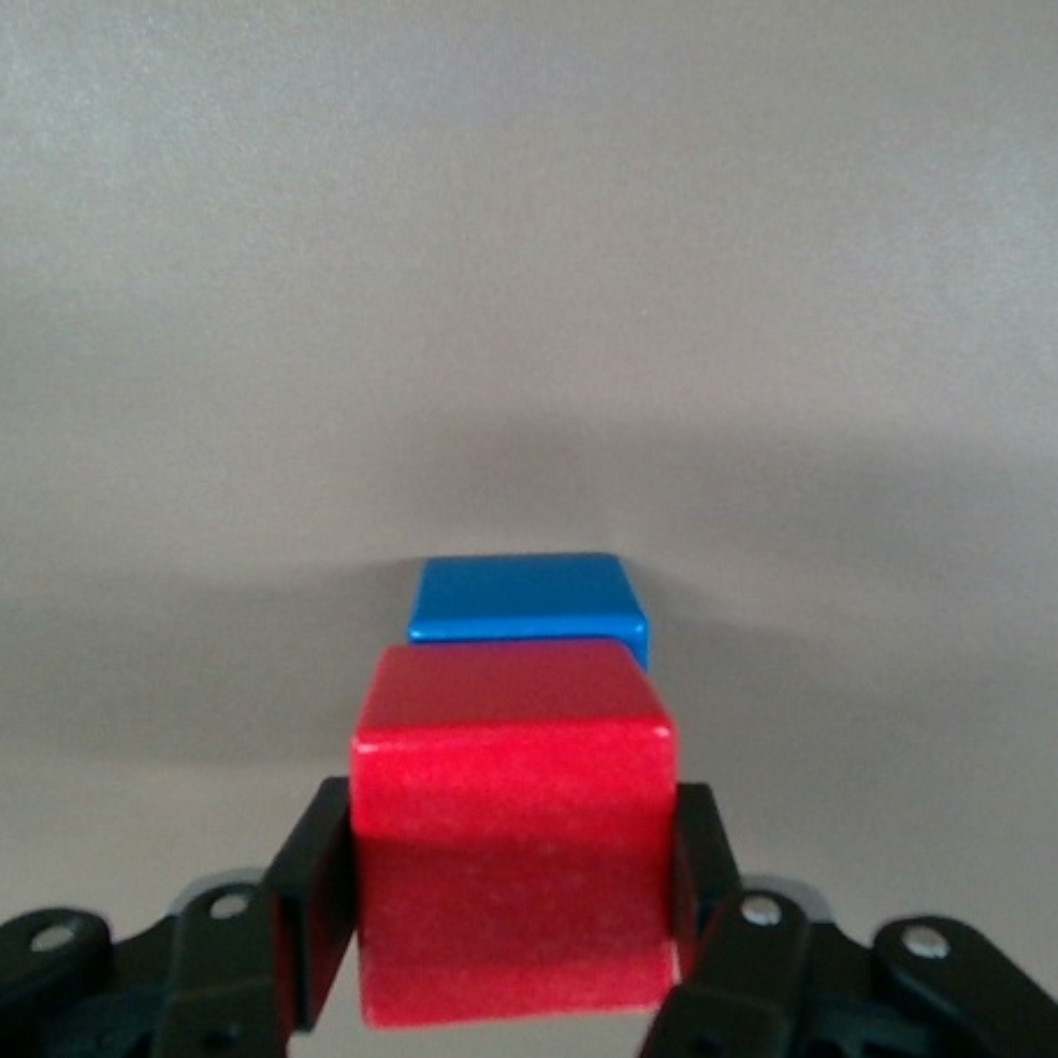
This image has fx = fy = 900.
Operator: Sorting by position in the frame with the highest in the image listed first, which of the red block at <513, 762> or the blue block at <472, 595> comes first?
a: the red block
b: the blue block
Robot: b
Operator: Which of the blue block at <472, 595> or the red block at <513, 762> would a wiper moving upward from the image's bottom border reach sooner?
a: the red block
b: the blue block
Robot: a
